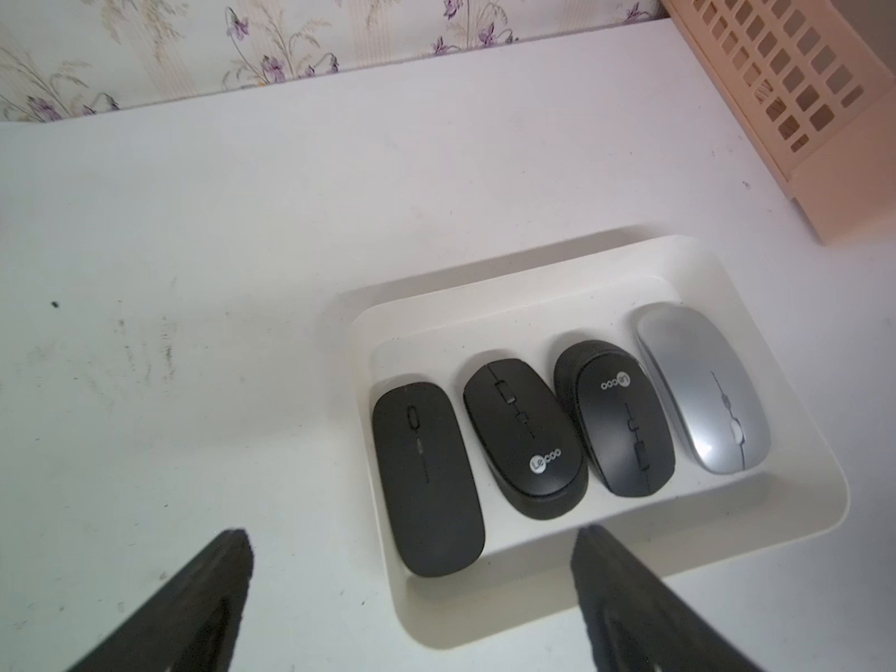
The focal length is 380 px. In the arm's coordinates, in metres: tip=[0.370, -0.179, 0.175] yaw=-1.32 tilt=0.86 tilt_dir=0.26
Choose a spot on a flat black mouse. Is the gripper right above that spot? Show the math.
Flat black mouse: at (427, 476)
Spot straight below the gripper: (417, 516)
Error right in the picture ≈ 0.007 m
Error up in the picture ≈ 0.022 m
Picture right, in the arm's axes = (cos(yaw), sin(yaw)) = (cos(-1.32), sin(-1.32)) = (0.248, -0.969)
Picture up, in the arm's axes = (-sin(yaw), cos(yaw)) = (0.969, 0.248)
Move = error right * picture right + error up * picture up = 0.007 * (0.248, -0.969) + 0.022 * (0.969, 0.248) = (0.023, -0.001) m
Goal = tip + move = (0.370, -0.179) + (0.023, -0.001) = (0.393, -0.180) m
Length of the move = sqrt(0.023^2 + (-0.001)^2) = 0.023 m
Lined up (within 0.02 m)? 0.023 >= 0.02, so no
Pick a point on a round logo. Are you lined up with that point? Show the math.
Round logo: at (539, 464)
Spot straight below the gripper: (417, 516)
Error right in the picture ≈ 0.078 m
Error up in the picture ≈ 0.029 m
Picture right, in the arm's axes = (cos(yaw), sin(yaw)) = (cos(-1.32), sin(-1.32)) = (0.248, -0.969)
Picture up, in the arm's axes = (-sin(yaw), cos(yaw)) = (0.969, 0.248)
Move = error right * picture right + error up * picture up = 0.078 * (0.248, -0.969) + 0.029 * (0.969, 0.248) = (0.047, -0.068) m
Goal = tip + move = (0.370, -0.179) + (0.047, -0.068) = (0.417, -0.247) m
Length of the move = sqrt(0.047^2 + (-0.068)^2) = 0.083 m
Lined up (within 0.02 m)? 0.083 >= 0.02, so no
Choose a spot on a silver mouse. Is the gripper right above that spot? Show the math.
Silver mouse: at (703, 386)
Spot straight below the gripper: (417, 516)
Error right in the picture ≈ 0.197 m
Error up in the picture ≈ 0.076 m
Picture right, in the arm's axes = (cos(yaw), sin(yaw)) = (cos(-1.32), sin(-1.32)) = (0.248, -0.969)
Picture up, in the arm's axes = (-sin(yaw), cos(yaw)) = (0.969, 0.248)
Move = error right * picture right + error up * picture up = 0.197 * (0.248, -0.969) + 0.076 * (0.969, 0.248) = (0.122, -0.172) m
Goal = tip + move = (0.370, -0.179) + (0.122, -0.172) = (0.492, -0.351) m
Length of the move = sqrt(0.122^2 + (-0.172)^2) = 0.211 m
Lined up (within 0.02 m)? 0.211 >= 0.02, so no
